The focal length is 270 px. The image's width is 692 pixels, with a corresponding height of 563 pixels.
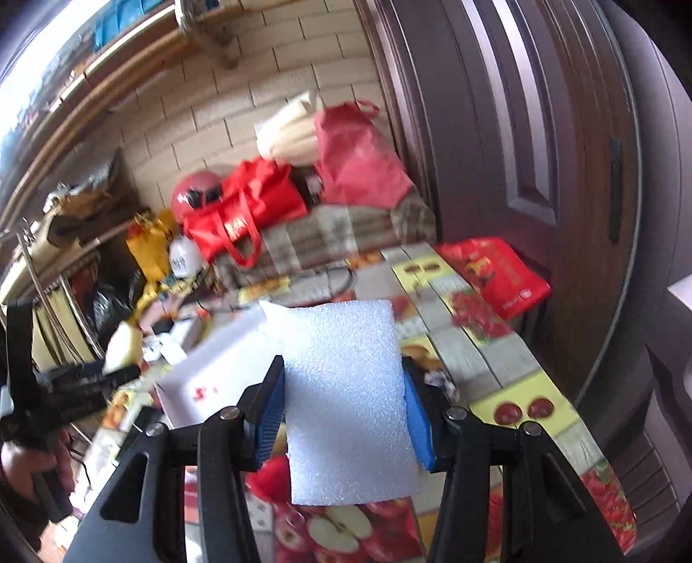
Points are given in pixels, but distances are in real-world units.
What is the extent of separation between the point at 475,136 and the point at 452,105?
0.121 metres

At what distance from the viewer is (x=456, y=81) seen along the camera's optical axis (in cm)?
55.4

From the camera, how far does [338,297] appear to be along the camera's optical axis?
1.949 ft

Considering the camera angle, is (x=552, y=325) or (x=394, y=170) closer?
(x=552, y=325)

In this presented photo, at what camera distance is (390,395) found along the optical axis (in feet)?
0.342

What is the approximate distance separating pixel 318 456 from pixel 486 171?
865 mm

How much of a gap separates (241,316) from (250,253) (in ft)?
1.047

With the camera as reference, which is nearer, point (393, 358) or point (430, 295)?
point (393, 358)

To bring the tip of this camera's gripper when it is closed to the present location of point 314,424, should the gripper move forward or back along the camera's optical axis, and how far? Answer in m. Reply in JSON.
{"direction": "back", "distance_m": 0.028}

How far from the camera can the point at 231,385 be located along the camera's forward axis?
0.418m

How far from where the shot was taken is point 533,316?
0.629 metres

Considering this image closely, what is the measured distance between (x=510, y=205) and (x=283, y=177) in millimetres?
691

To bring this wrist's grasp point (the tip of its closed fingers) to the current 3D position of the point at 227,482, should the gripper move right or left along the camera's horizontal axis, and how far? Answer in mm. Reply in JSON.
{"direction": "left", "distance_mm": 29}

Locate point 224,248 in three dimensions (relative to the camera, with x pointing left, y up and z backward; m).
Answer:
(0.382, 0.142, -0.781)

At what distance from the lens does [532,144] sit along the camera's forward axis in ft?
1.456

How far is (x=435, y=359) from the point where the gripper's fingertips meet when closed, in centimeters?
28.6

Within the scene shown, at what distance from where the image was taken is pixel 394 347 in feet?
0.377

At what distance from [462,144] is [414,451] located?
32.61 inches

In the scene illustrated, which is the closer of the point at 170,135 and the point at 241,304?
the point at 241,304

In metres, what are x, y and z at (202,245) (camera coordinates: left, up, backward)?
(0.460, 0.156, -0.771)

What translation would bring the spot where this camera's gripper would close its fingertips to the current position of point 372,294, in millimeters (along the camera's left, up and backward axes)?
(-59, 34, -434)

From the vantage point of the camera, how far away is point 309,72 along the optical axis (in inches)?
31.38

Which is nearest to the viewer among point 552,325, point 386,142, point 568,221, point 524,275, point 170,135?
point 568,221

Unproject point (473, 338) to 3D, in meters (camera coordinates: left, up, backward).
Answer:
(-0.203, -0.071, -0.380)

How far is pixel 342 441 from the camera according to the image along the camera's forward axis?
9.6 cm

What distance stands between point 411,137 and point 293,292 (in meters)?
0.617

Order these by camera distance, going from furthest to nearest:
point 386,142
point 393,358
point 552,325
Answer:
point 386,142 > point 552,325 > point 393,358
